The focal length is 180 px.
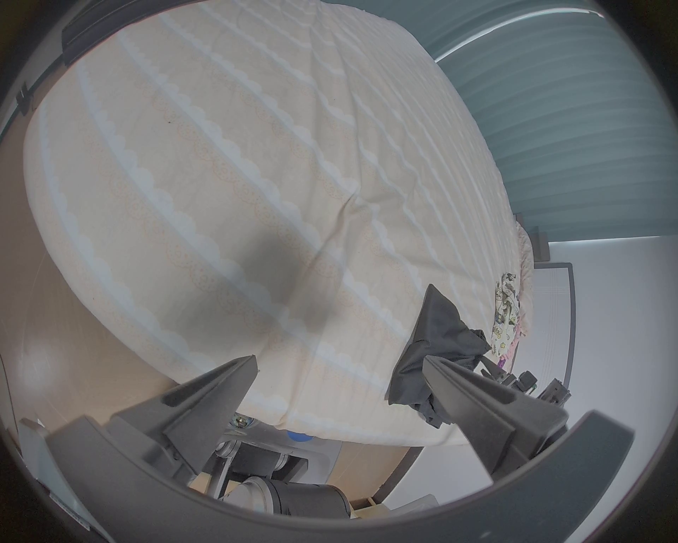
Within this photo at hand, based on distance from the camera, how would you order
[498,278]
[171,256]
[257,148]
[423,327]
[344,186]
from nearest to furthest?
[171,256]
[257,148]
[344,186]
[423,327]
[498,278]

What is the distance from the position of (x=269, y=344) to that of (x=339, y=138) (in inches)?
9.57

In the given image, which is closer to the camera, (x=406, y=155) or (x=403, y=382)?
(x=403, y=382)

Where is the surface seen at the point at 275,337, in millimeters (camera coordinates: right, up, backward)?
(-57, -61, -157)

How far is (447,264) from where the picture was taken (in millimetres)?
326

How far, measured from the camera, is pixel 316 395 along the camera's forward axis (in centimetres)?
17.5

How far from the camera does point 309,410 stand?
0.561ft

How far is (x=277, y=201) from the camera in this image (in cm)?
16.2

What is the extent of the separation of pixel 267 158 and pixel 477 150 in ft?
2.953

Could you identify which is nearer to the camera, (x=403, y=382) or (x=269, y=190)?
(x=269, y=190)

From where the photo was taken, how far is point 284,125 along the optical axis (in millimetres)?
164

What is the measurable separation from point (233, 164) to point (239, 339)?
0.516ft

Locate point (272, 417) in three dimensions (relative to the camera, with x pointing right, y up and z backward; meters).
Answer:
(-0.070, -0.155, -0.155)

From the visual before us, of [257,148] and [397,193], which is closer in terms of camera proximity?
[257,148]

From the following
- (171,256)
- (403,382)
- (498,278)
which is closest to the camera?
(171,256)

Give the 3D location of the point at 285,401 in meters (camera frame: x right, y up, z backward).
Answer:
(-0.053, -0.132, -0.158)

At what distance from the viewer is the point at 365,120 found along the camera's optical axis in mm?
226

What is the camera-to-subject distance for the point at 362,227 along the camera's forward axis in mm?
210

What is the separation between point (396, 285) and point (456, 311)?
16.7cm

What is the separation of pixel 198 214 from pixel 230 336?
105 millimetres

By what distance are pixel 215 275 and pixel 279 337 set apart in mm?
79

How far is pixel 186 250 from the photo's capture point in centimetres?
12.0

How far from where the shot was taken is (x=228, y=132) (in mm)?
134
